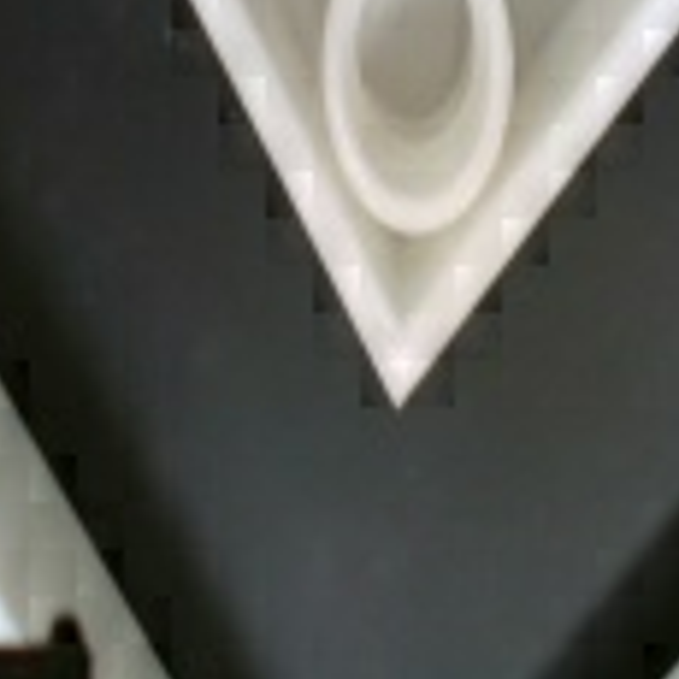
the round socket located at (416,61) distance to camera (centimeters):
18.0
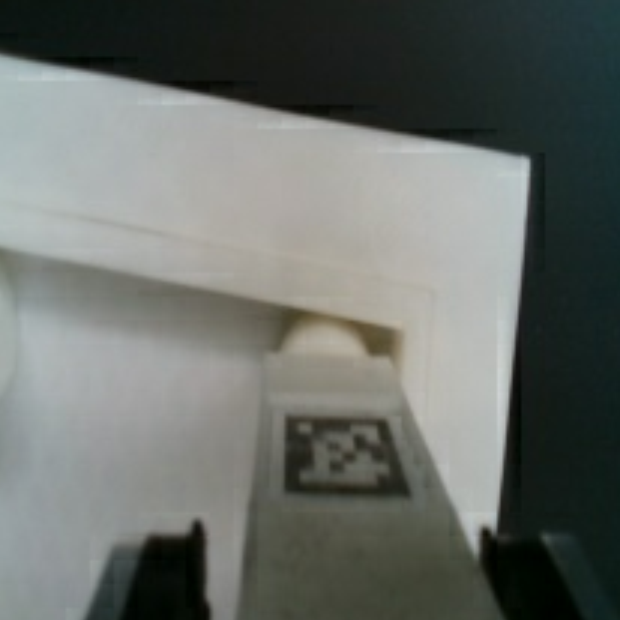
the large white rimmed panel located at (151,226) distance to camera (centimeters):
11.9
